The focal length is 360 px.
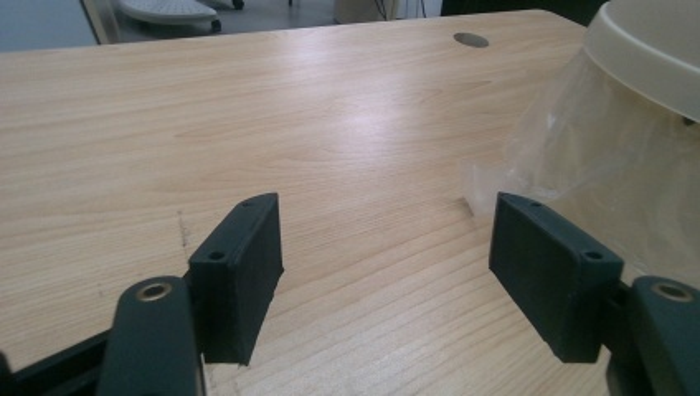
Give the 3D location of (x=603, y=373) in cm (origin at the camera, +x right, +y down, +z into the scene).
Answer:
(12.8, 8.9, 18.0)

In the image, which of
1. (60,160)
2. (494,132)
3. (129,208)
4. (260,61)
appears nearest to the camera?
(129,208)

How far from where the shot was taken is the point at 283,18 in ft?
6.457

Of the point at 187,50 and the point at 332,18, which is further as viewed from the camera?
the point at 332,18

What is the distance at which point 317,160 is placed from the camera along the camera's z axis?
0.895 ft

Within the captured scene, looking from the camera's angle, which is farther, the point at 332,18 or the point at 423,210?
the point at 332,18

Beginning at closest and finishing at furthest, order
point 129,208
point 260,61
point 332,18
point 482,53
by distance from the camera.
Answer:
point 129,208
point 260,61
point 482,53
point 332,18

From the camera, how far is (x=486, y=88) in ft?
1.268

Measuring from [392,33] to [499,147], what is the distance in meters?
0.242

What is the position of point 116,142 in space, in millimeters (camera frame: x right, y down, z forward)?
(-173, -41, 263)

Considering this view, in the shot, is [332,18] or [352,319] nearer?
[352,319]

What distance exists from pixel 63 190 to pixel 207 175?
0.087 metres

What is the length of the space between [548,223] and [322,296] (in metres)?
0.138

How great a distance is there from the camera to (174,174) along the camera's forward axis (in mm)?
248

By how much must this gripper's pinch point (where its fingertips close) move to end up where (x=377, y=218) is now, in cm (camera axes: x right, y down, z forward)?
(0.8, 0.6, 12.5)

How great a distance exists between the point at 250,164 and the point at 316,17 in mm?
2056

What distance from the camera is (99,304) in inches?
7.07

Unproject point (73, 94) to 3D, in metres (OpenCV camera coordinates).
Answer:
(-0.233, -0.087, 0.299)

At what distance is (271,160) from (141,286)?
0.678ft

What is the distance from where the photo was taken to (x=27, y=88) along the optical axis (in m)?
0.298

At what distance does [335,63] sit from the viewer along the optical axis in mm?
389

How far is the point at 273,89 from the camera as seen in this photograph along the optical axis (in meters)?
0.337

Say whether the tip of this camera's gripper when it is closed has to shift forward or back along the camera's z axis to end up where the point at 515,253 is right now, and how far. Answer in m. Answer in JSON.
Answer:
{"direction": "back", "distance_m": 0.023}

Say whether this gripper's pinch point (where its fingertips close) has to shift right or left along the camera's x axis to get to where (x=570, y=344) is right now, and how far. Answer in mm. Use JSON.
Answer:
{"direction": "right", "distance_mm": 36}

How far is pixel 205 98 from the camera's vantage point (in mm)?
316

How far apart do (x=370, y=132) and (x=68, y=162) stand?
0.222m

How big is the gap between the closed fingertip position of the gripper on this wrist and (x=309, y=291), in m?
0.100
